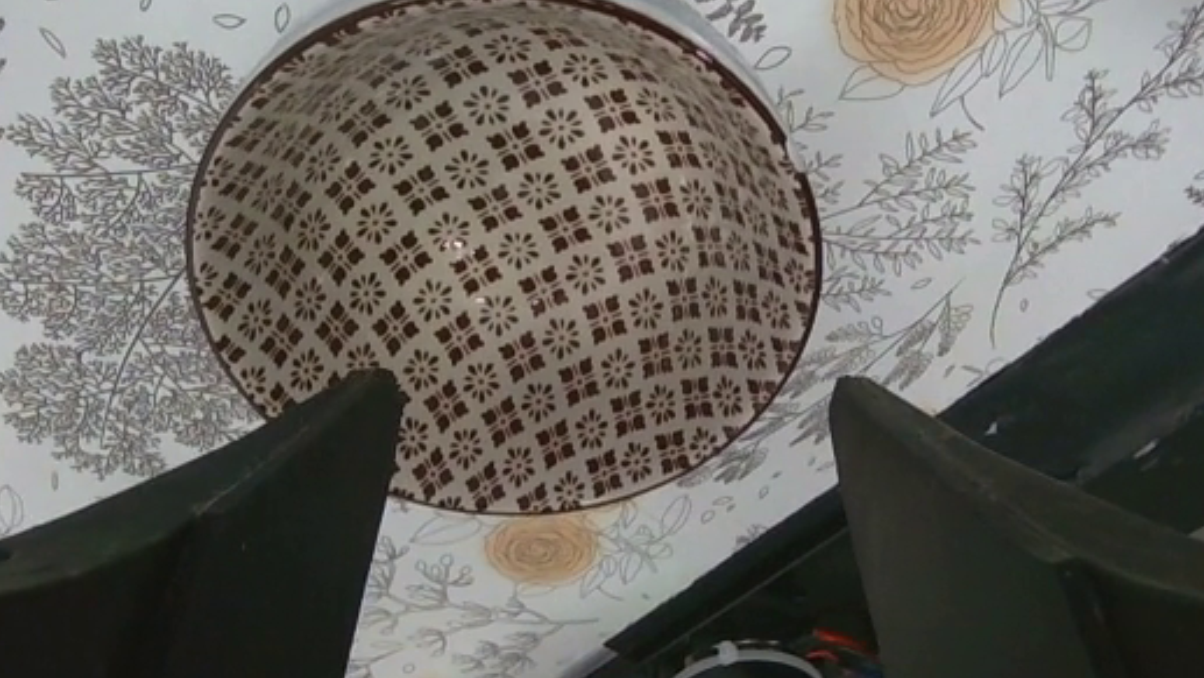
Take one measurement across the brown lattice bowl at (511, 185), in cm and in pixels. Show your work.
Real span ≈ 11.2 cm
Opposite edges: (254, 77), (774, 393)
Apparent span = √((774 − 254)² + (393 − 77)²) = 608 px
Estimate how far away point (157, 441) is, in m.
0.283
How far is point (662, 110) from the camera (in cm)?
19.5
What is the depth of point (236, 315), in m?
0.174
